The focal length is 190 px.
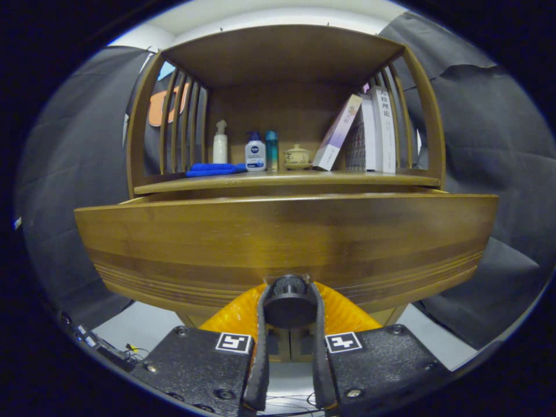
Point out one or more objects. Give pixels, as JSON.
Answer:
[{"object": "round dark drawer knob", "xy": [289, 300]}]

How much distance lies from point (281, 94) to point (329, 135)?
262mm

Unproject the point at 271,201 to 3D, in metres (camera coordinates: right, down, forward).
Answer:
(-0.004, -0.005, 0.123)

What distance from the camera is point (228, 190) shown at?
0.873 feet

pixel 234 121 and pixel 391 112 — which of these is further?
pixel 234 121

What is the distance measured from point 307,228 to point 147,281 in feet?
0.592

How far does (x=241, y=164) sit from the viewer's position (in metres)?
0.556

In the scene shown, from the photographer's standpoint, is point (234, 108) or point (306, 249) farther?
point (234, 108)

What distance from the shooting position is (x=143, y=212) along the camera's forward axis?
0.421 ft

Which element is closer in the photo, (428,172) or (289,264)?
(289,264)

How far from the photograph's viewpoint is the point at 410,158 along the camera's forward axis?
300 millimetres

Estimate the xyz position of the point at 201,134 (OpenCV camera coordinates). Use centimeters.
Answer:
(-24.6, -26.7, 51.3)

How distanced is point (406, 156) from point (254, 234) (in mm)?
375

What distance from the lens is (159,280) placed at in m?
0.147

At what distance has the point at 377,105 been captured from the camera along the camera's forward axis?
0.330 meters

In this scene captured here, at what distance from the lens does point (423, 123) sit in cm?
62.6

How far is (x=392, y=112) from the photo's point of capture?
0.322 meters

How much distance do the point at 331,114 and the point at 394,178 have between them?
414 millimetres
